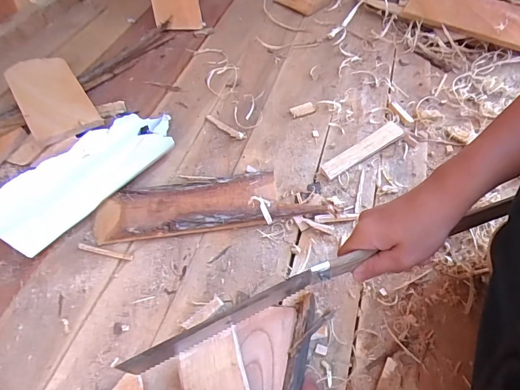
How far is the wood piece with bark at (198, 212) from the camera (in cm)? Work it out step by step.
Edges: (93, 234), (328, 204)
True size ~ 32.8 cm
Size in the image = sqrt((328 - 93)**2 + (234 - 204)**2) = 237 px
Focal length ~ 370 px
Depth = focal length * true size / size in the image = 370 * 32.8 / 237 = 51.2 cm
